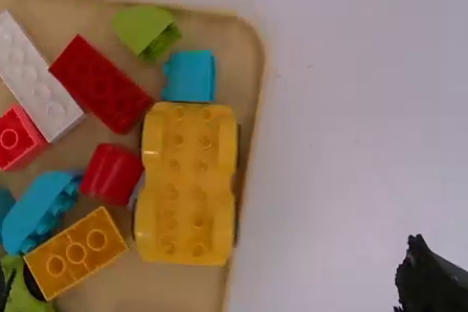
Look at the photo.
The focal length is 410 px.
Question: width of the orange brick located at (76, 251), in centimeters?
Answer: Approximately 3.3 cm.

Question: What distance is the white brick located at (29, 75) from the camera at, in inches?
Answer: Approximately 11.4 in.

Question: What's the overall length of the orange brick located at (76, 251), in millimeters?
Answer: Probably 64 mm.

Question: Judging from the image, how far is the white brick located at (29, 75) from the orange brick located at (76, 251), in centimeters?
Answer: They're about 12.6 cm apart.

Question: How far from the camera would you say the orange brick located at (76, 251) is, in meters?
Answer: The depth is 0.262 m.

